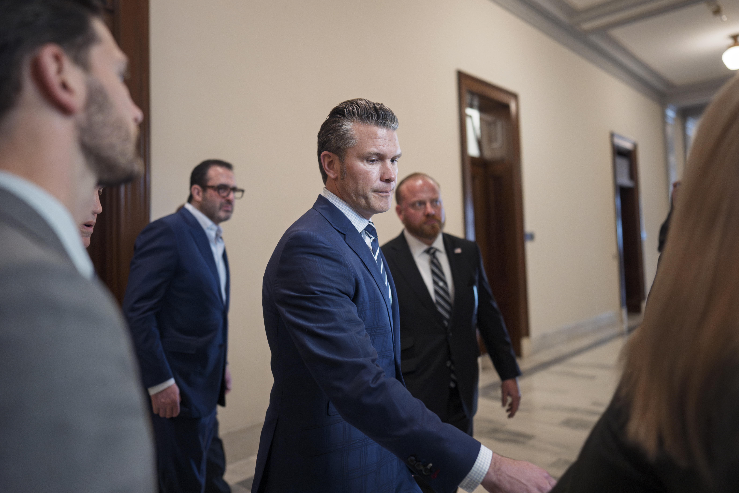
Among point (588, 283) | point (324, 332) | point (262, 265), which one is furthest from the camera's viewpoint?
point (588, 283)

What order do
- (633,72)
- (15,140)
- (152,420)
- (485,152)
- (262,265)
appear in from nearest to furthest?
(15,140) → (152,420) → (262,265) → (485,152) → (633,72)

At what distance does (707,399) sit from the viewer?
24.1 inches

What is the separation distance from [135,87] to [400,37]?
2.85m

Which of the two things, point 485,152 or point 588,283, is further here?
point 588,283

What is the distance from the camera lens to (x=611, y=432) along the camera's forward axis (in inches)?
28.6

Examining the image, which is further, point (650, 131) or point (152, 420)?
point (650, 131)

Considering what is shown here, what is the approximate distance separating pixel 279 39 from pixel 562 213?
5.33 m

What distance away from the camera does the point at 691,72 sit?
34.8 ft

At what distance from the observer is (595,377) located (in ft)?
17.9

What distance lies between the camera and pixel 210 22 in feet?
11.4

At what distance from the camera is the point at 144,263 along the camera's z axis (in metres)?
2.55

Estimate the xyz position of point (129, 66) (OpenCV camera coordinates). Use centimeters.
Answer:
(-144, -108, 305)

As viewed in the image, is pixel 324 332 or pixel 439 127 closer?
pixel 324 332

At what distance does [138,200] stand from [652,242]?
10921 mm

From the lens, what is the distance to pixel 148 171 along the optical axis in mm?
3135

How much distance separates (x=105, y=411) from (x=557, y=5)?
837 centimetres

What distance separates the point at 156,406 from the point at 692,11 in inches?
353

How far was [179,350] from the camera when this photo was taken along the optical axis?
2.60m

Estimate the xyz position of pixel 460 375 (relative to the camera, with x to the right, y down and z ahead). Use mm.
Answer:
(446, 632, 2492)

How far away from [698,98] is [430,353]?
12.0 m

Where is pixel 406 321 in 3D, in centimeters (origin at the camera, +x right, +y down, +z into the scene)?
(19, 38, 260)

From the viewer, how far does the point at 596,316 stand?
8406 mm
